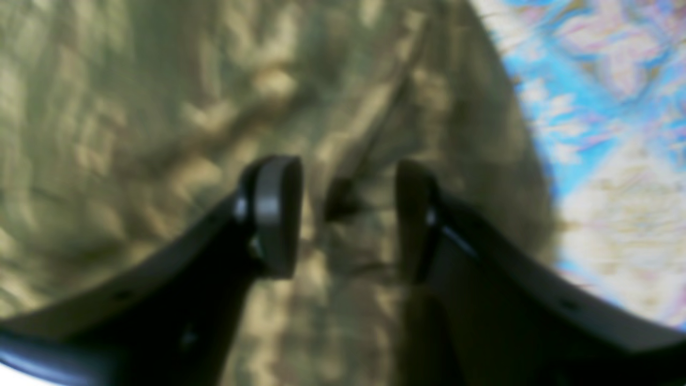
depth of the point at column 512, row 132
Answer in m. That's 0.185 m.
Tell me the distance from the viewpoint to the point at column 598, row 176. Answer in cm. Estimated at 19.2 cm.
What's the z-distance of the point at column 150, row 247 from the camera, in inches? 7.3 in, roughly.
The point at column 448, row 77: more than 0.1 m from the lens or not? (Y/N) Y.
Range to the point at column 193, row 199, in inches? That's 7.4 in.
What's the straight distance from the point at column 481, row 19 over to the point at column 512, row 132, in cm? roughly 8.2 cm
